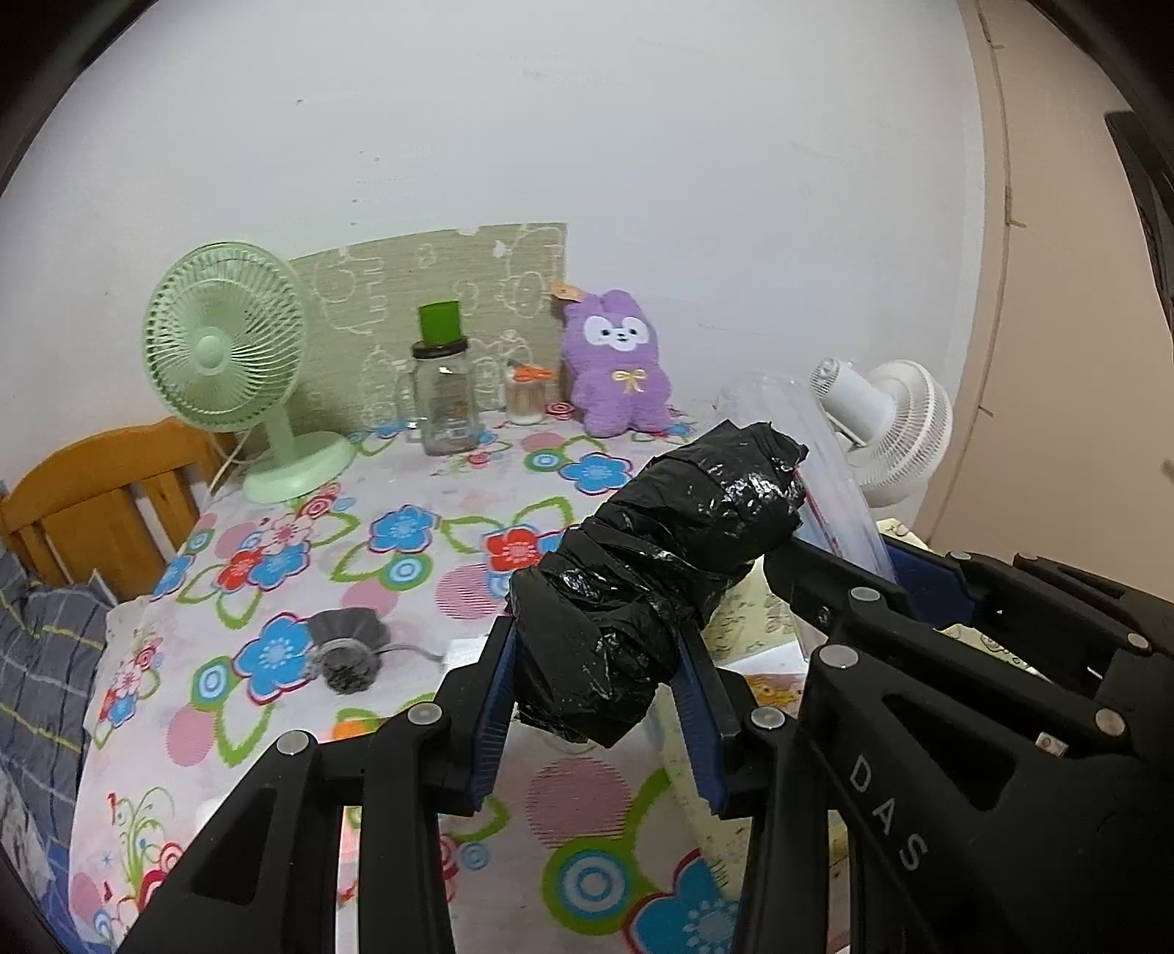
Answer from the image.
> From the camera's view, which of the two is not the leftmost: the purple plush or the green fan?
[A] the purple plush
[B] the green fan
A
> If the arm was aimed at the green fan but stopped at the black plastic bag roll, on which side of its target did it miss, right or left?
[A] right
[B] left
A
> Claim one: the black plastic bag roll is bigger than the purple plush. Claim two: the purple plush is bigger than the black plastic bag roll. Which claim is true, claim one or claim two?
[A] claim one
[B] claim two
B
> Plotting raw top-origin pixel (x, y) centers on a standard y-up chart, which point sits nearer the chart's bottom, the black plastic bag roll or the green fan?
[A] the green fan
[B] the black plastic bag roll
A
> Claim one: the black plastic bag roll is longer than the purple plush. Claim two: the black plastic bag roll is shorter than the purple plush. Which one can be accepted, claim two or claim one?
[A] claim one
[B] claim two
B
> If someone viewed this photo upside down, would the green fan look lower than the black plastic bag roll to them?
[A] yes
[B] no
A
